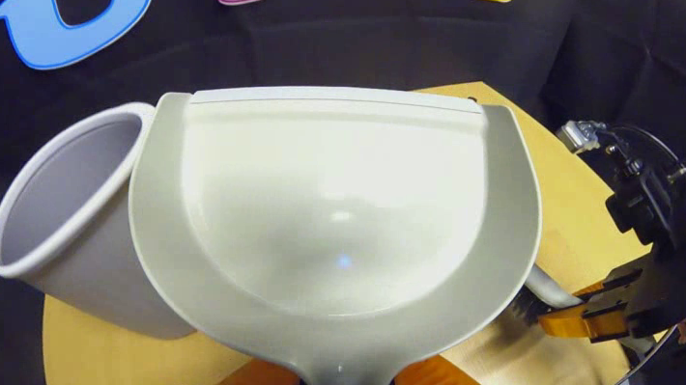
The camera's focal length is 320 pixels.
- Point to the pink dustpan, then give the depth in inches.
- I'd need a view that shows the pink dustpan, and this one doesn't.
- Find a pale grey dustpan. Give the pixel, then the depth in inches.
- (335, 206), 6.3in
